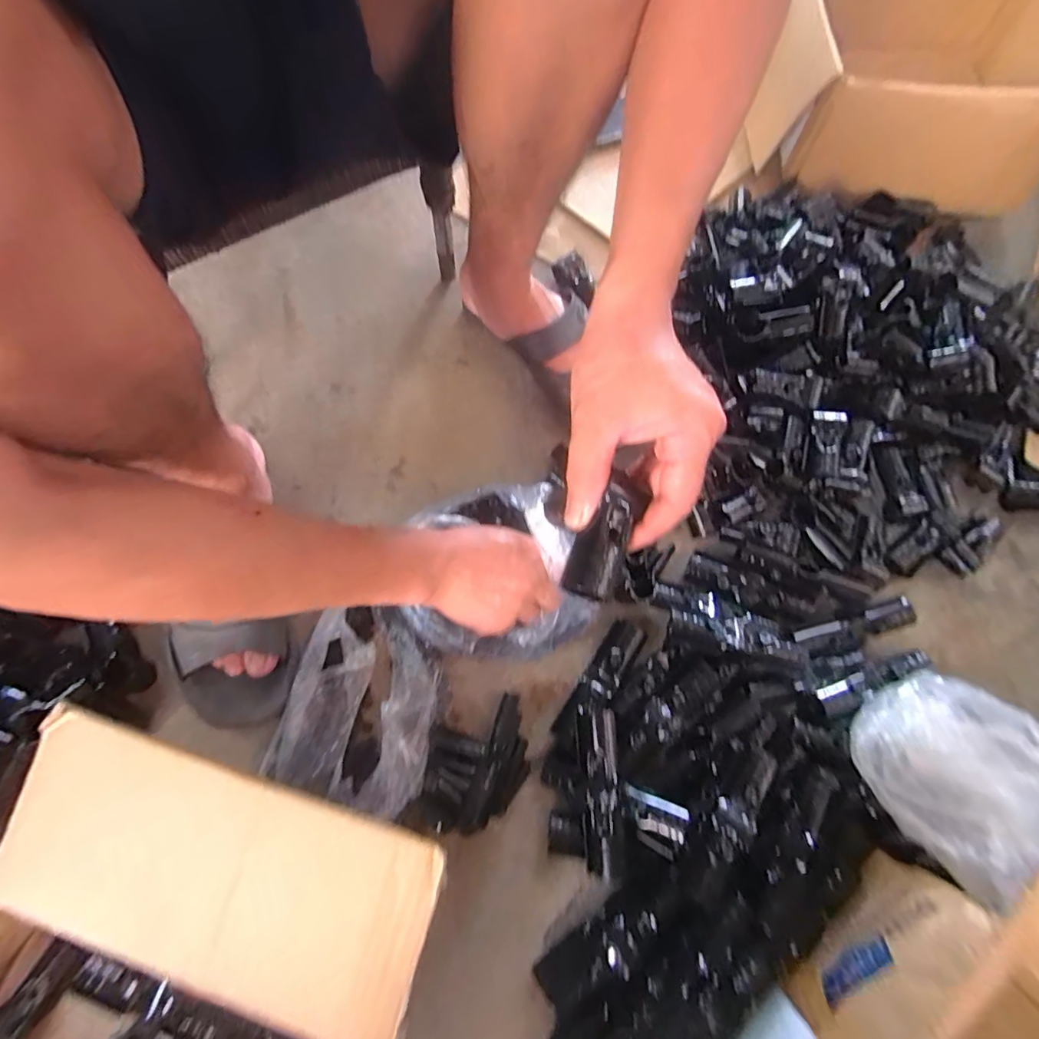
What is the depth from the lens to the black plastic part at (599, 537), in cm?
30.7
